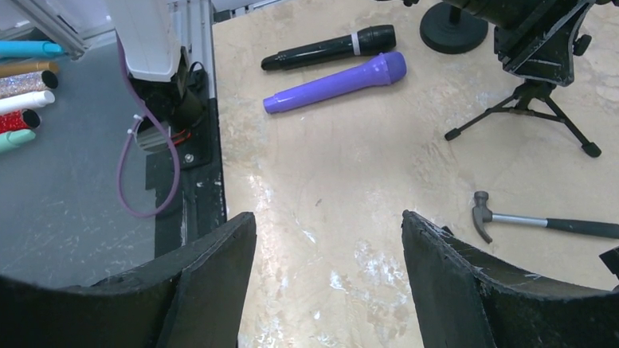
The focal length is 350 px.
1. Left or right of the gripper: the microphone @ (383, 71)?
right
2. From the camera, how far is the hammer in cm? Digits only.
40.4
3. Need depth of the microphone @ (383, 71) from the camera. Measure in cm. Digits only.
52.7
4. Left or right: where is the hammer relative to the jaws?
right
